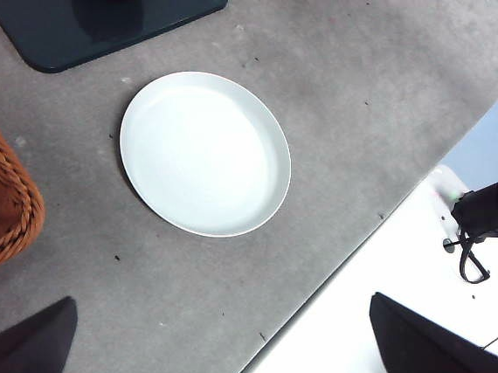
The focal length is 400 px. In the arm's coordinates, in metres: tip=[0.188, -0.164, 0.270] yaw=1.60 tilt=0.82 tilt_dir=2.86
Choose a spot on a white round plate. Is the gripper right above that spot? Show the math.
White round plate: at (205, 155)
Spot straight below the gripper: (135, 357)
Offset right in the image ~ 0.056 m
Offset up in the image ~ 0.204 m
Image right, in the arm's axes = (cos(yaw), sin(yaw)) = (cos(1.60), sin(1.60)) = (-0.029, 1.000)
Image up, in the arm's axes = (-sin(yaw), cos(yaw)) = (-1.000, -0.029)
Move = offset right * image right + offset up * image up = 0.056 * (-0.029, 1.000) + 0.204 * (-1.000, -0.029) = (-0.206, 0.050) m
Target = tip + move = (0.188, -0.164) + (-0.206, 0.050) = (-0.018, -0.114) m
Distance to move = sqrt((-0.206)**2 + 0.050**2) = 0.212 m
Lined up (within 0.02 m)? 0.212 >= 0.02, so no
